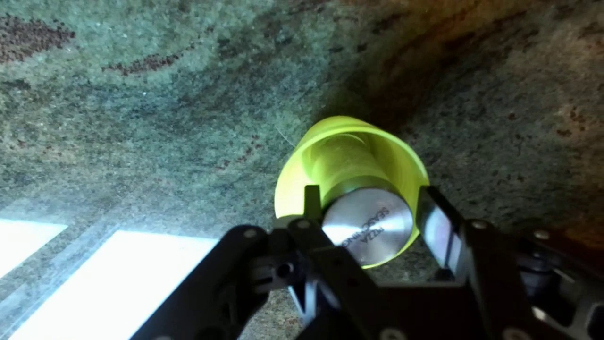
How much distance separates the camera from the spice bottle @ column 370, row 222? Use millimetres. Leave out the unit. 154
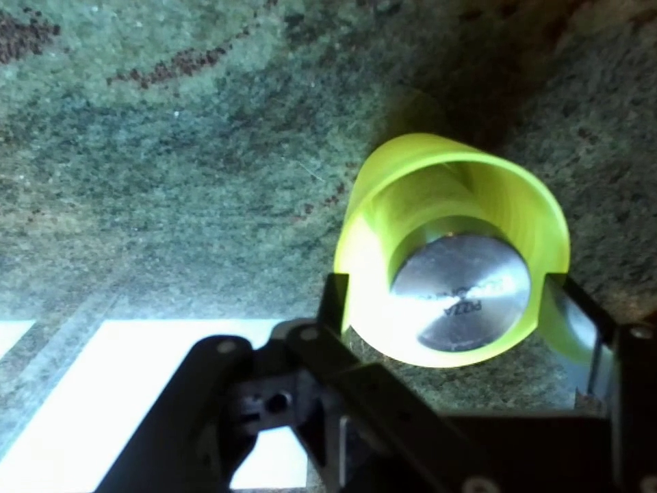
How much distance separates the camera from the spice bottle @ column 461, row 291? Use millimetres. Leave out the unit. 153
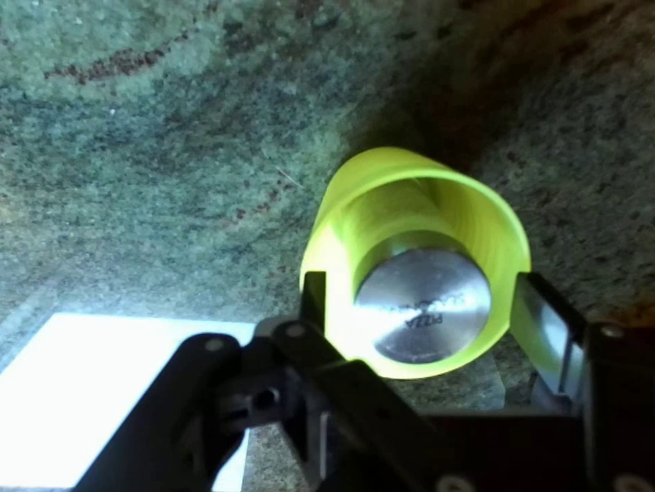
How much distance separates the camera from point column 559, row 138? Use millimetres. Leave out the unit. 234
